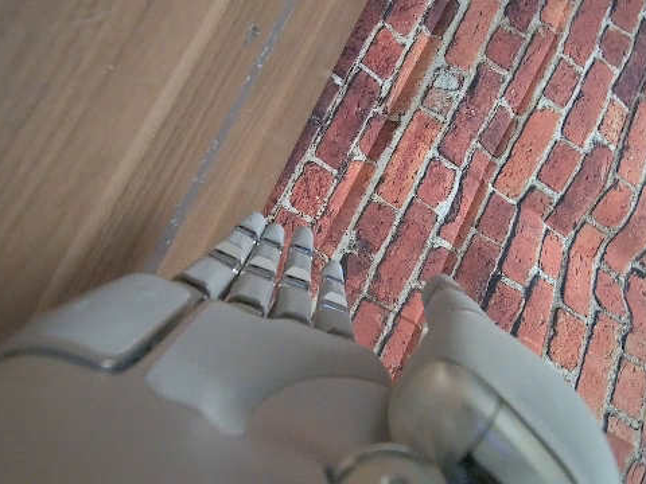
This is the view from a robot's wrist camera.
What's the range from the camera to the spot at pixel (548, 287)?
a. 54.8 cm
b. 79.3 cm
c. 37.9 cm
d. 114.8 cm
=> a
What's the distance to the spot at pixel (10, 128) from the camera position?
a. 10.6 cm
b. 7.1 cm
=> a
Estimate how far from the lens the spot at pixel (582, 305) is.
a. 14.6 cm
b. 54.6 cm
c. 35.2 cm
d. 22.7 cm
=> b
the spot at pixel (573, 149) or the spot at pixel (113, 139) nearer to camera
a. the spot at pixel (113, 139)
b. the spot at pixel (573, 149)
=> a
